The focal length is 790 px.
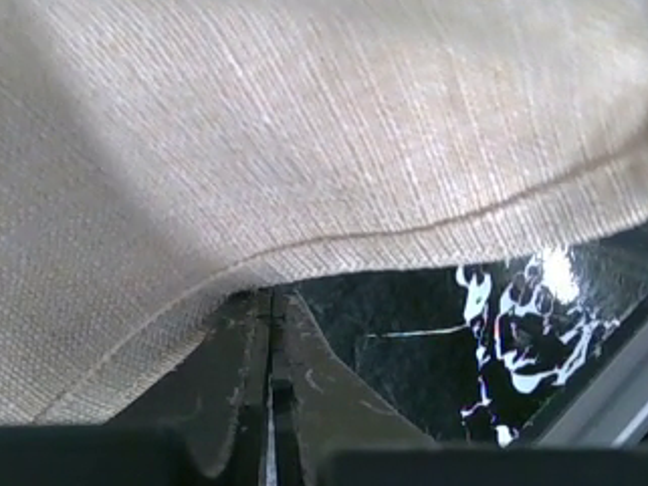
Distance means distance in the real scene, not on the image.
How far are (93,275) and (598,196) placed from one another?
7.9cm

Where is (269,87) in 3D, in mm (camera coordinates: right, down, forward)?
(-9, -24, 122)

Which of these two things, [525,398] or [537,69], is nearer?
[537,69]

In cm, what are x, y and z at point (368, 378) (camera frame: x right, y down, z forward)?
(1.0, 3.0, 18.1)

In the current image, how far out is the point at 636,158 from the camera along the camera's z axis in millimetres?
116

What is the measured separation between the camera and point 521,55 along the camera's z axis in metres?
0.11

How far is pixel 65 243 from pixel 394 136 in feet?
0.18

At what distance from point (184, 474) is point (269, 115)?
90 mm

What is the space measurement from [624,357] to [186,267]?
19.7cm

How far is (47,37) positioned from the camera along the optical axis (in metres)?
0.11

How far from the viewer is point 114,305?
0.426 ft

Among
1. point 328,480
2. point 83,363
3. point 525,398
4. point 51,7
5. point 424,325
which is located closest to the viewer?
point 328,480

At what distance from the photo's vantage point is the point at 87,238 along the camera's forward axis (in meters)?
0.12

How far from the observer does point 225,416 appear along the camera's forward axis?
85mm

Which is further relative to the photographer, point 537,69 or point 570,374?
point 570,374

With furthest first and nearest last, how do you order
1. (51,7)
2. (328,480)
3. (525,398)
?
(525,398), (51,7), (328,480)

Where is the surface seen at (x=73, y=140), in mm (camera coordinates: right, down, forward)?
(-37, -15, 115)

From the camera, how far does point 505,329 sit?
0.676 feet

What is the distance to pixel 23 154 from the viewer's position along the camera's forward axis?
11.1cm

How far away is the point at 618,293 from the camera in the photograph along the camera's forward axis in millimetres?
233

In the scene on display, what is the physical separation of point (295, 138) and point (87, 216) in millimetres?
35

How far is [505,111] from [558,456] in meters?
0.09

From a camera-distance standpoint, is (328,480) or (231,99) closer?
(328,480)
